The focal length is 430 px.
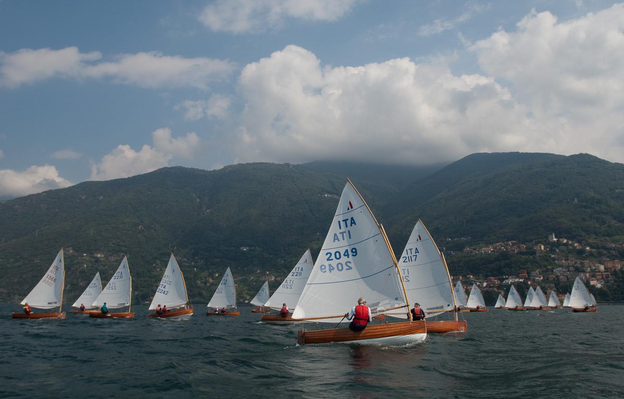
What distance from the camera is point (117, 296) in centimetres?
5134

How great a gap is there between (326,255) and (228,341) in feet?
26.3

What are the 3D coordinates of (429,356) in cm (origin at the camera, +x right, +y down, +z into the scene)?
(454, 610, 1653)

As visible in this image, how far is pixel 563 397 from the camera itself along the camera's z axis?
1047 cm

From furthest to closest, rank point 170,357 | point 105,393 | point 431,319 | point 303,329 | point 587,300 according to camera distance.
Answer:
point 587,300
point 431,319
point 303,329
point 170,357
point 105,393

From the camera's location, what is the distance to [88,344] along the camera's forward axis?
71.1 feet

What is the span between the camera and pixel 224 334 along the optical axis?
90.6 feet

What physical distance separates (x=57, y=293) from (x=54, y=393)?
3742 cm

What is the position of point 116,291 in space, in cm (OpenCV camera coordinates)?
(-2360, 1112, 5140)

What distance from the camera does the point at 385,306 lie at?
1915 centimetres

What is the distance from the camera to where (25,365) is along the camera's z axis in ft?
49.8

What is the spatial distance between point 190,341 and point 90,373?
33.3ft

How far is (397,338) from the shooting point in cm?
1811

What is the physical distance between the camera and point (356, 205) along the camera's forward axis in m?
19.6

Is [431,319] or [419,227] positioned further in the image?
[431,319]

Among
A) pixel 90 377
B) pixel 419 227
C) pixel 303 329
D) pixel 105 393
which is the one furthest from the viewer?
pixel 419 227

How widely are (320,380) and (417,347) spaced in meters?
8.28

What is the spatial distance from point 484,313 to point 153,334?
56002 millimetres

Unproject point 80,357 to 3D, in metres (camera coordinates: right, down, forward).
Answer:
(-9.27, 6.36, 17.12)

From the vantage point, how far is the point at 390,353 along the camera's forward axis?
53.9 feet

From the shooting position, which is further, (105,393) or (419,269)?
(419,269)

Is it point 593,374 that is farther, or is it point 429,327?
point 429,327

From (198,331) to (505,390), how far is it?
23801 millimetres
